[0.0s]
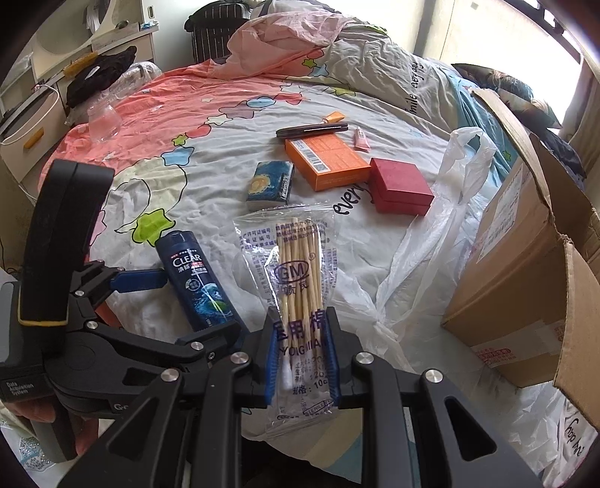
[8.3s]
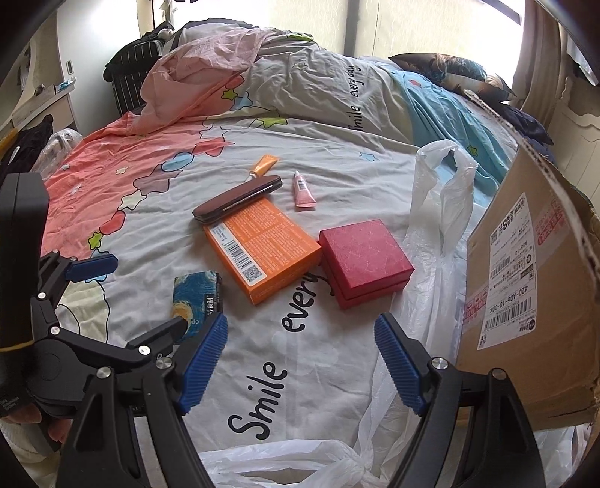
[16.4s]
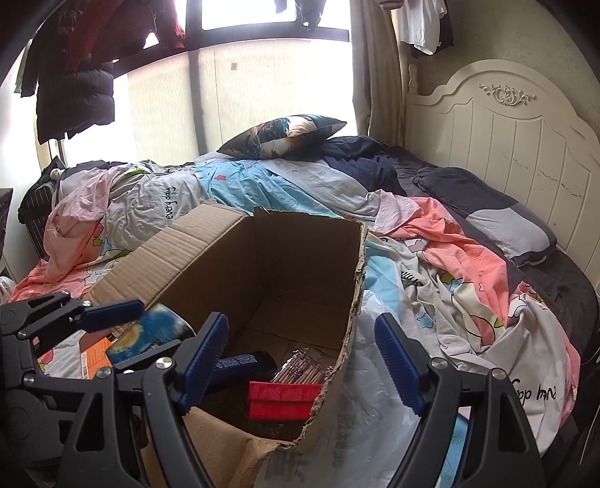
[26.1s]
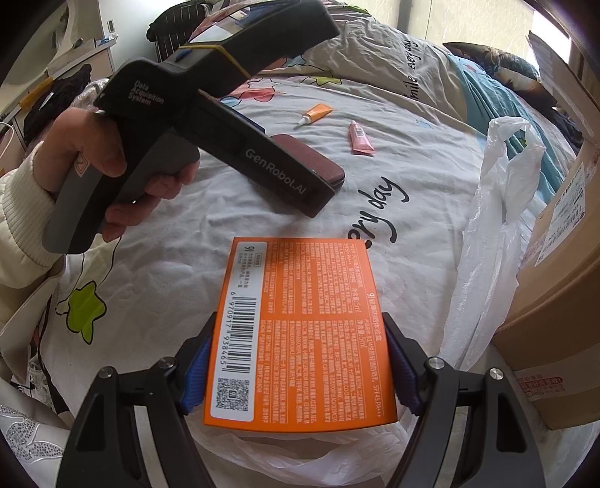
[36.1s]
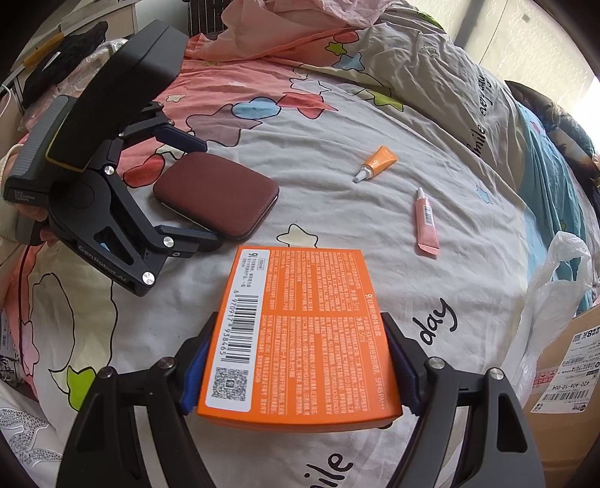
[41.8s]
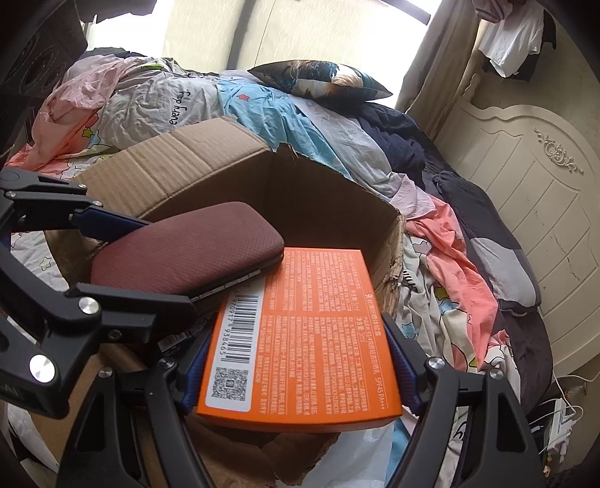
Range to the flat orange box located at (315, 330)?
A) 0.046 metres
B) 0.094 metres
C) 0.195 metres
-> B
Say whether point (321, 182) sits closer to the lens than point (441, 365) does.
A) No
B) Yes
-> A
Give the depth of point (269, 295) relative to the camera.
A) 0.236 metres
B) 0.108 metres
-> B
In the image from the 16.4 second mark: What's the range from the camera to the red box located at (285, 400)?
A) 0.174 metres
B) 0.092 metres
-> A
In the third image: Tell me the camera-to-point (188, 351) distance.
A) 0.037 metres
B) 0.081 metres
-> B
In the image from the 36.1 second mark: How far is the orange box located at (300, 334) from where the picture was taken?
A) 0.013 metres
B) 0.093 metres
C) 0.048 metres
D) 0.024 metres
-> B
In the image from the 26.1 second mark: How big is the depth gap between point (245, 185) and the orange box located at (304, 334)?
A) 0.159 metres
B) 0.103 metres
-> B
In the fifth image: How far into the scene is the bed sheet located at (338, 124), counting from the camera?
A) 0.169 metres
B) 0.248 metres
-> B
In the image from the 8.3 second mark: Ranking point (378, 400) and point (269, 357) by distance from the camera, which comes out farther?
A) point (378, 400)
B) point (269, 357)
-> B
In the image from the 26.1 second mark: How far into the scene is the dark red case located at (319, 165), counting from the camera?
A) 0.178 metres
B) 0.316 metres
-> A
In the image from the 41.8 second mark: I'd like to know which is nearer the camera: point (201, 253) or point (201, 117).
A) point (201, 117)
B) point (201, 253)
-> B
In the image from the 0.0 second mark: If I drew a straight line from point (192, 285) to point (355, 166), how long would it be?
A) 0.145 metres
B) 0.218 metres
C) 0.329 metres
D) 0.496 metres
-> B
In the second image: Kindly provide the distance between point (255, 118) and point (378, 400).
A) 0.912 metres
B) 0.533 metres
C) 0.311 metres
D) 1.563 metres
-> B
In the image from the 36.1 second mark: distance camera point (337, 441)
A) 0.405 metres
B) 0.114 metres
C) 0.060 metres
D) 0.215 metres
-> B
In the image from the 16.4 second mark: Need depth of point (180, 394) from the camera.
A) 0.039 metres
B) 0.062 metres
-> B
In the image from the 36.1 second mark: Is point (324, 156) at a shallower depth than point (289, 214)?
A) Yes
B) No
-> B
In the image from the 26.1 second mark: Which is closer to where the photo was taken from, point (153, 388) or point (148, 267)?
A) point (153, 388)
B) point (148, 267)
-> A
